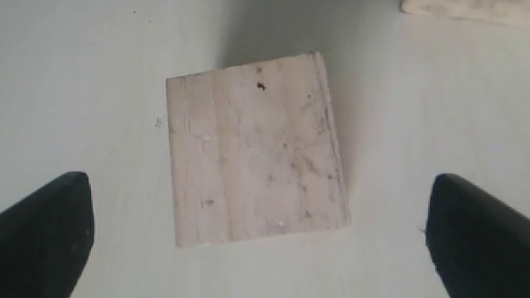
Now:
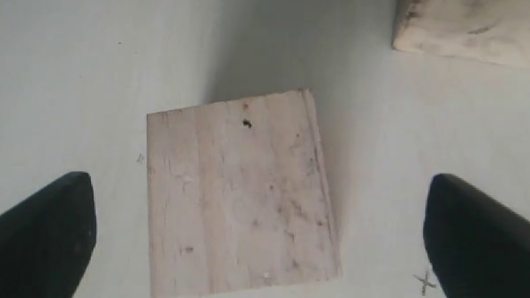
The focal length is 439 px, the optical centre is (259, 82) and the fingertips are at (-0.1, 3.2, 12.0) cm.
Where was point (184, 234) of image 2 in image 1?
[205, 189]
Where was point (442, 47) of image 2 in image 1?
[450, 9]
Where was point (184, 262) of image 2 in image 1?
[206, 214]
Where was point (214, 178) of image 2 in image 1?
[231, 137]
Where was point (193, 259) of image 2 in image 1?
[214, 210]
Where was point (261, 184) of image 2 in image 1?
[275, 142]
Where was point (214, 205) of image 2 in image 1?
[231, 162]
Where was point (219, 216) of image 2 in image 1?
[236, 171]
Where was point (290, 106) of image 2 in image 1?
[301, 68]
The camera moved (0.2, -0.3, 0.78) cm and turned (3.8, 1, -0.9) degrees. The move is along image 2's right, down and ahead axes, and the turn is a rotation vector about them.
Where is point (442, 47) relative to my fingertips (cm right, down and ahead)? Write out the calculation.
Match in image 1: (450, 9)
Lens distortion: small
With the camera's turn undone = (450, 9) rotated by (-3.8, -1, 0.9) degrees = (440, 42)
Disparity in y = 42 - 47 = -5 px, too small to triangulate
Estimated depth ≈ 20.0 cm
Right of the camera = (x - centre x) * depth / focal length = (442 - 259) * 20.0 / 439 = 8.3 cm
Down from the camera = (y - centre y) * depth / focal length = (47 - 82) * 20.0 / 439 = -1.6 cm
Offset = (right, down, depth) - fingertips = (8.3, -1.6, 20.0) - (-0.1, 3.2, 12.0) = (8.4, -4.8, 8.0) cm
Is that point where the fingertips would close? no
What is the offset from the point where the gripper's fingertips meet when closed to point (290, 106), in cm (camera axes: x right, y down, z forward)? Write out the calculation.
Match in image 1: (301, 68)
Lens distortion: small
With the camera's turn undone = (301, 68) rotated by (-3.8, -1, 0.9) degrees = (293, 98)
Disparity in y = 98 - 106 = -8 px, too small to triangulate
Estimated depth ≈ 13.7 cm
Right of the camera = (x - centre x) * depth / focal length = (290 - 259) * 13.7 / 439 = 1.0 cm
Down from the camera = (y - centre y) * depth / focal length = (106 - 82) * 13.7 / 439 = 0.7 cm
Offset = (right, down, depth) - fingertips = (1.0, 0.7, 13.7) - (-0.1, 3.2, 12.0) = (1.1, -2.5, 1.7) cm
Is that point where the fingertips would close? no
